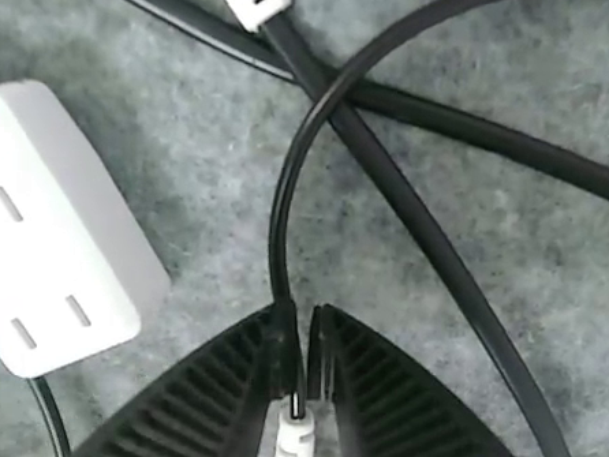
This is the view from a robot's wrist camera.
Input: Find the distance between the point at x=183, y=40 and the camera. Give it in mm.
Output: Roughly 117 millimeters
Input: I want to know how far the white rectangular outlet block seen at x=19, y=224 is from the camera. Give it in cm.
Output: Roughly 11.1 centimeters
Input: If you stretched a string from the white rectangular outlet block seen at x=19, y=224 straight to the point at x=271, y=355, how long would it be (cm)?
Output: Roughly 5.0 centimeters
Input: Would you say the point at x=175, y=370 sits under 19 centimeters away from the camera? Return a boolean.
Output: True
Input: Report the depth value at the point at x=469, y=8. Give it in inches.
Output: Roughly 4.0 inches
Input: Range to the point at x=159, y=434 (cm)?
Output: Roughly 9.1 centimeters
